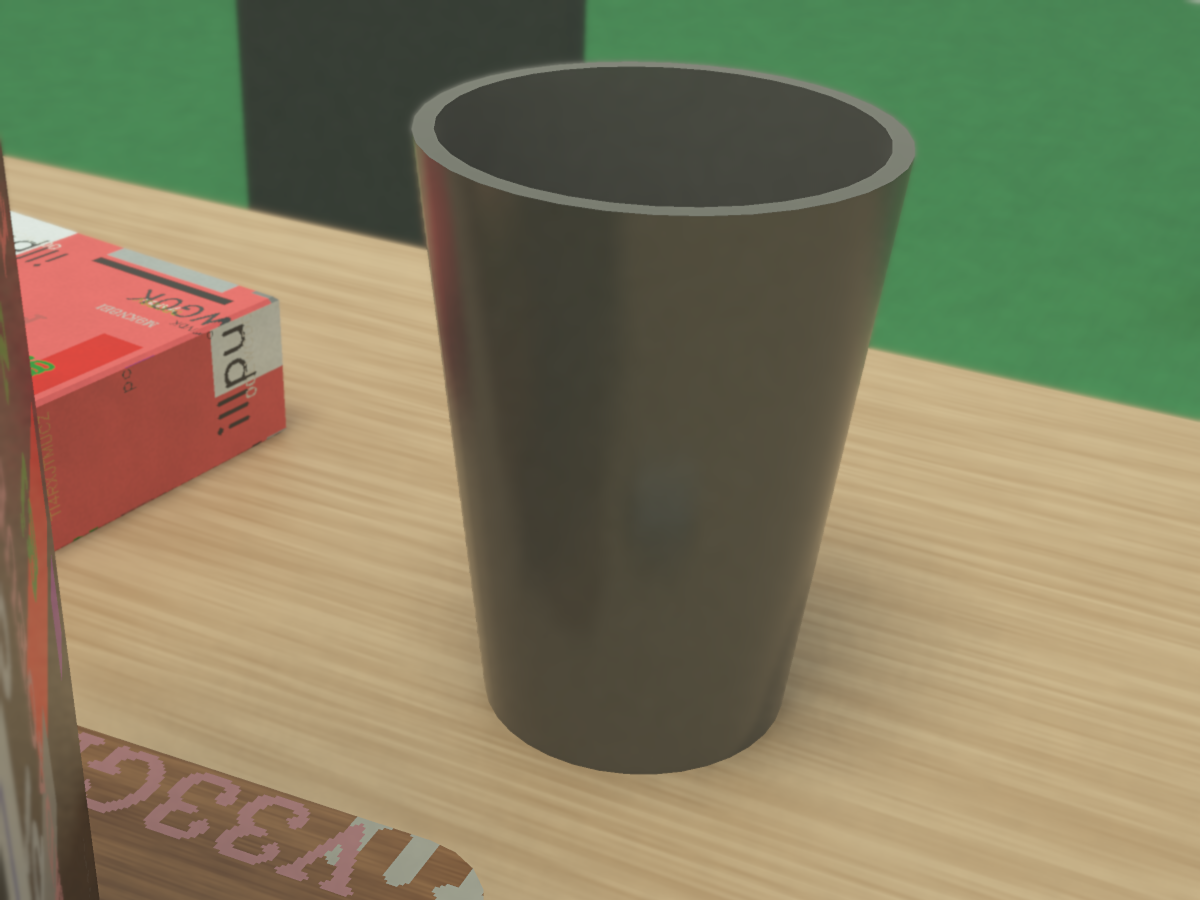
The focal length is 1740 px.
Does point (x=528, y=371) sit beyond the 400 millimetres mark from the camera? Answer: no
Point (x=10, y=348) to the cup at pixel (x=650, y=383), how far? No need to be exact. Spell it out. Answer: eighty-three millimetres
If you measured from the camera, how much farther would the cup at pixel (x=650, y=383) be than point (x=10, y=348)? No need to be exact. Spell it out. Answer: fifty-six millimetres
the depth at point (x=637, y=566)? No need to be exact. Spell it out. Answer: two hundred thirty-five millimetres
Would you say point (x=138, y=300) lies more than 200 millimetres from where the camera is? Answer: yes
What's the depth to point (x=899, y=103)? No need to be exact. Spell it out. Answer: three thousand four hundred fourteen millimetres
